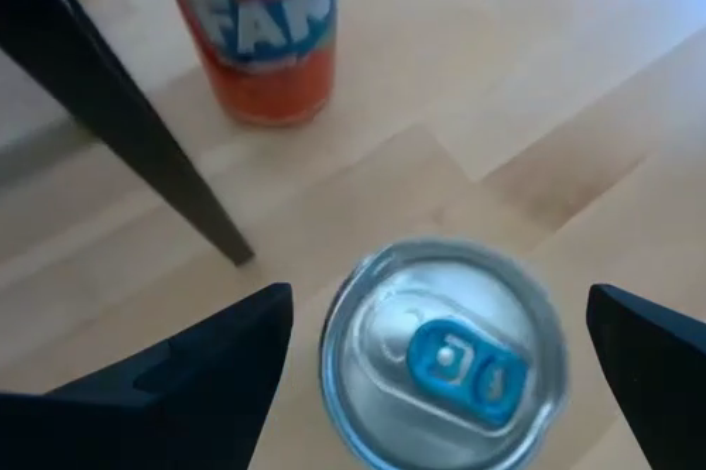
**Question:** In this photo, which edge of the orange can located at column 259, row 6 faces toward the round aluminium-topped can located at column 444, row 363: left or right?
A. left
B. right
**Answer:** B. right

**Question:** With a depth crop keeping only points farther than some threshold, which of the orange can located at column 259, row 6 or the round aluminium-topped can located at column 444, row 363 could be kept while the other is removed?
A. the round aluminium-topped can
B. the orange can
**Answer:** B. the orange can

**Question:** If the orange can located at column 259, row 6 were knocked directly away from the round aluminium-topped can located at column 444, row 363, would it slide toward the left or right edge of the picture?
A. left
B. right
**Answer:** A. left

